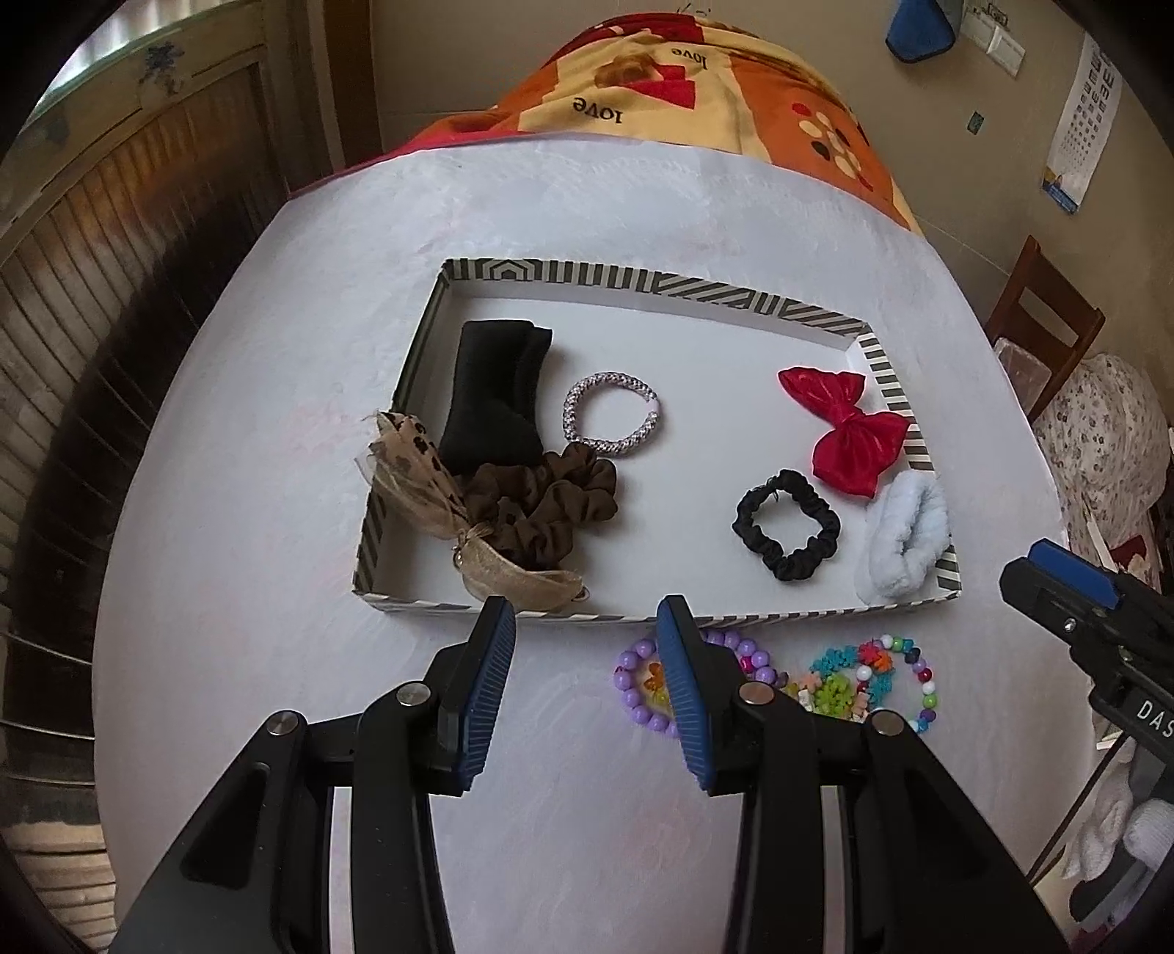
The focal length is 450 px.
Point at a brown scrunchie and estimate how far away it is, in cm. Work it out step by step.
Position in the image: (532, 508)
Edges: (489, 523), (614, 493)
Size in the image = sqrt((614 - 489)^2 + (523 - 493)^2) = 129 px
Actual size ≈ 6.2 cm
Distance = focal length * actual size / size in the image = 450 * 6.2 / 129 = 21.6 cm
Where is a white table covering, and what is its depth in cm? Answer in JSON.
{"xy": [585, 839], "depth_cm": 16.1}
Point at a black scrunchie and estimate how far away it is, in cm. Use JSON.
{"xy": [800, 564], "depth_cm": 21.9}
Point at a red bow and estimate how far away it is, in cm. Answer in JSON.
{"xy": [862, 445], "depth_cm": 24.9}
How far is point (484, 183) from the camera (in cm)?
31.7
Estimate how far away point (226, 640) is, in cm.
17.4
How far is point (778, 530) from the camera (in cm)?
24.1
